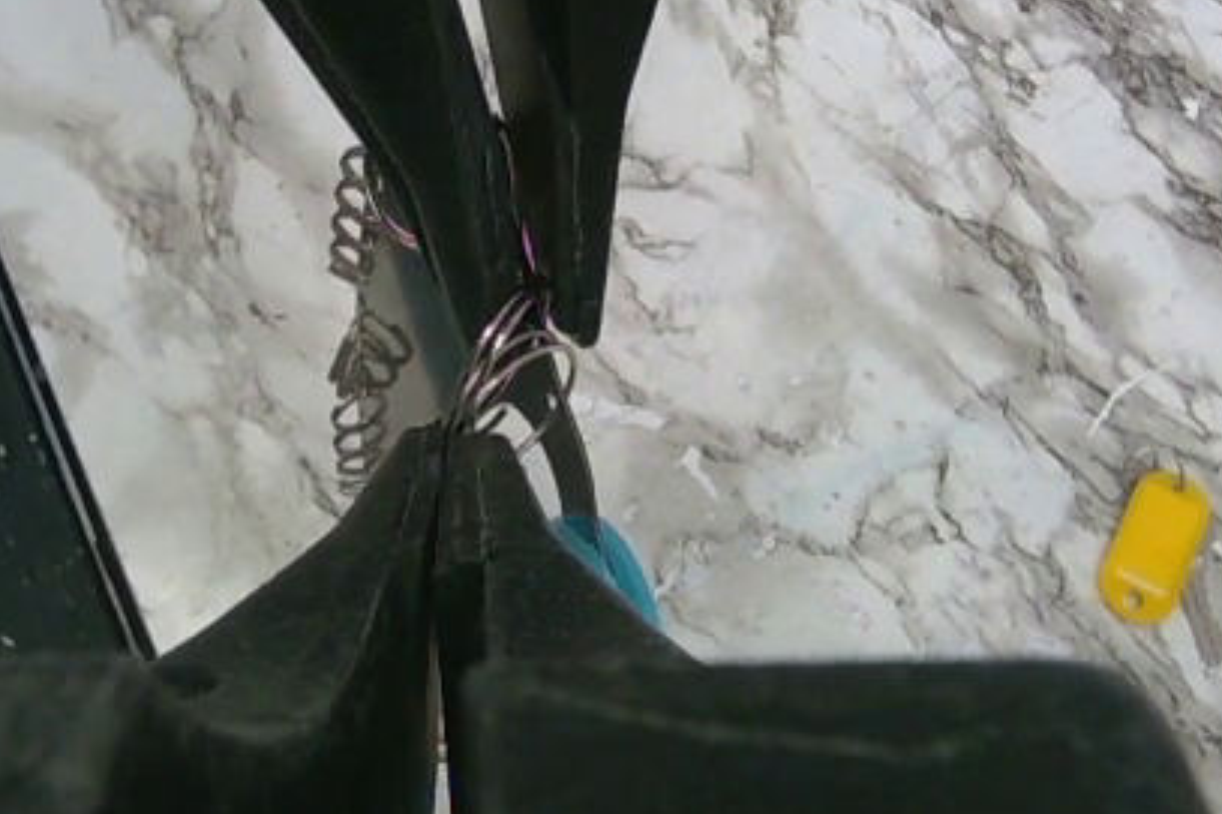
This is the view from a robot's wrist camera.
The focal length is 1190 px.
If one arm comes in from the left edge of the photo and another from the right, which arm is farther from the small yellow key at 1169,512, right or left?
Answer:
left
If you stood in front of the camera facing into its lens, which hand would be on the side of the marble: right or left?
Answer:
left
